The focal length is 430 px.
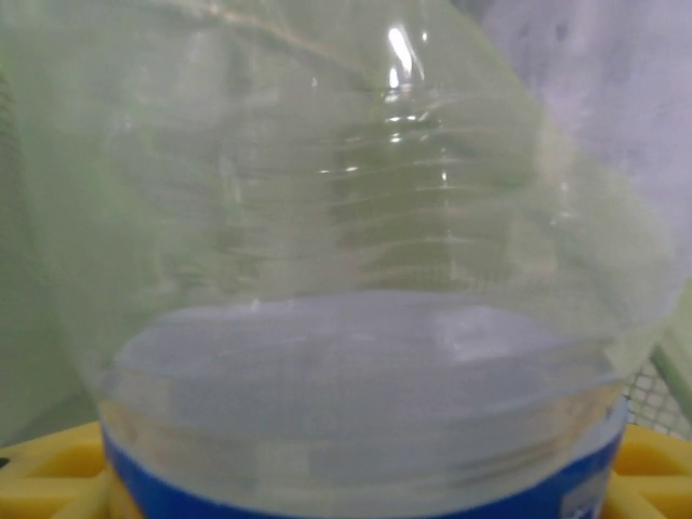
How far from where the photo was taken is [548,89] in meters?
0.392

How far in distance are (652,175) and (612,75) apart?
0.096 m

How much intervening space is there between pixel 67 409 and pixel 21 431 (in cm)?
2.7

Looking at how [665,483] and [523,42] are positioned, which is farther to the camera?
[523,42]

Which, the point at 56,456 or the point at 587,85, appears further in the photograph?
the point at 587,85

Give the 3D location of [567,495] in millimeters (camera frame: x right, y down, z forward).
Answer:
(33, 36, 65)

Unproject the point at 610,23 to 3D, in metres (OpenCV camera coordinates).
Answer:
(0.209, -0.191, 0.338)

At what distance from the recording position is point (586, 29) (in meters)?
0.350

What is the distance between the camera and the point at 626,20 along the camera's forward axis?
1.084 feet

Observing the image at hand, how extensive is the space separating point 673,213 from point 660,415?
227 mm

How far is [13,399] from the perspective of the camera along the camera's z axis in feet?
0.916

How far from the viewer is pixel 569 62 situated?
37.1cm

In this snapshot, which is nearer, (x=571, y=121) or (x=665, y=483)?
(x=665, y=483)

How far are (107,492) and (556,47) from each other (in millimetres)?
438

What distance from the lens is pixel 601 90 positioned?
1.198 feet

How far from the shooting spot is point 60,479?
0.198 feet

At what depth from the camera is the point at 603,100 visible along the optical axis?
36.8 cm

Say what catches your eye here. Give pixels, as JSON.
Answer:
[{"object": "blue label", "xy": [357, 516]}]
